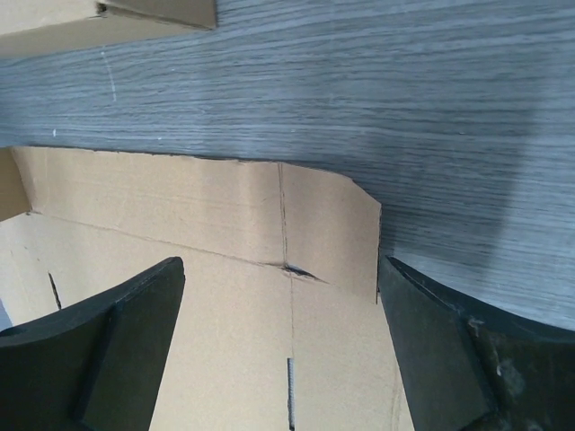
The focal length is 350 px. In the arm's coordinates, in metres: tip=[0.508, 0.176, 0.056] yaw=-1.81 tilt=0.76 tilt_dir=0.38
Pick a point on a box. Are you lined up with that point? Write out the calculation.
Box: at (276, 240)
Where the gripper would land if lowered straight down: (310, 238)
Gap right in the image ≈ -0.021 m
Gap up in the image ≈ -0.004 m
Image right, in the arm's axes = (cos(yaw), sin(yaw)) = (cos(-1.81), sin(-1.81)) = (-0.237, -0.972)
Image up, in the arm's axes = (-sin(yaw), cos(yaw)) = (0.972, -0.237)
Move = gap right × image right + gap up × image up = -0.021 × (-0.237, -0.972) + (-0.004) × (0.972, -0.237) = (0.001, 0.021) m
Target = tip + move = (0.508, 0.176) + (0.001, 0.021) = (0.509, 0.197) m
Distance to move = √(0.001² + 0.021²) = 0.021 m
Lined up (within 0.02 m)? 0.021 ≥ 0.02, so no
